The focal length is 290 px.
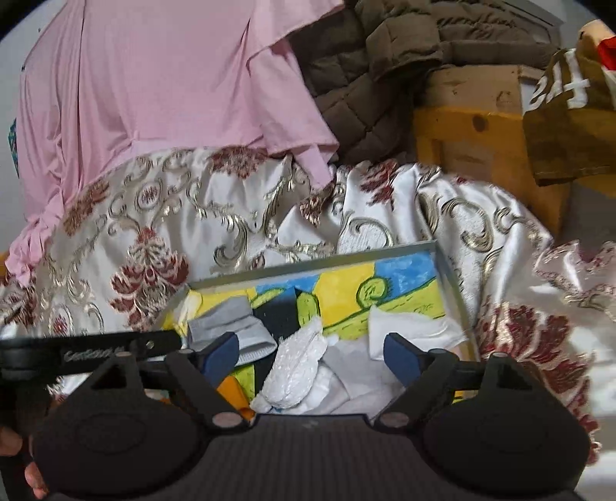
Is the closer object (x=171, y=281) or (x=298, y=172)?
(x=171, y=281)

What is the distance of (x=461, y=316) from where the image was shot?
8.11 inches

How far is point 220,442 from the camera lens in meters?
0.047

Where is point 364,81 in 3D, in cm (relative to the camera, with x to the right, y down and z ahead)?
(9.7, -34.4, 44.1)

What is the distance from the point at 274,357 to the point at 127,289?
0.305 metres

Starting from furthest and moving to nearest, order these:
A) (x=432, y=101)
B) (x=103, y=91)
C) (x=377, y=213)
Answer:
(x=103, y=91) > (x=432, y=101) > (x=377, y=213)

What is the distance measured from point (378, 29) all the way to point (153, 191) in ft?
1.581

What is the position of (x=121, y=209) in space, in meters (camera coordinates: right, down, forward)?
(-0.359, -0.111, 0.445)

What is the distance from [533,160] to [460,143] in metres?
0.150

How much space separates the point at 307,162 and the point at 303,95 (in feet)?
0.462

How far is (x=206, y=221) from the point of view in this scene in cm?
42.3

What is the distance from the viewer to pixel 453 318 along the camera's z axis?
0.730 feet

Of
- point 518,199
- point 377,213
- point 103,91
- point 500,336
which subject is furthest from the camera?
point 103,91

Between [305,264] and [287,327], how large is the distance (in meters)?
0.087

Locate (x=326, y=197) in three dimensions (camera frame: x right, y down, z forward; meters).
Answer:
(0.024, -0.120, 0.477)

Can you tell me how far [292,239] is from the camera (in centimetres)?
40.5

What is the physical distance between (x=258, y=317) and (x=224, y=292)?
0.096m

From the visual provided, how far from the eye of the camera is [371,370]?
170 millimetres

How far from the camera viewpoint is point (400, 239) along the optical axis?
0.343 metres

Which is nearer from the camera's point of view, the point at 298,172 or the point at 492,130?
the point at 492,130

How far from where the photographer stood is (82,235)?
1.359 feet

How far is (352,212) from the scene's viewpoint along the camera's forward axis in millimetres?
381

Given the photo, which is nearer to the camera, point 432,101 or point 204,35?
point 432,101
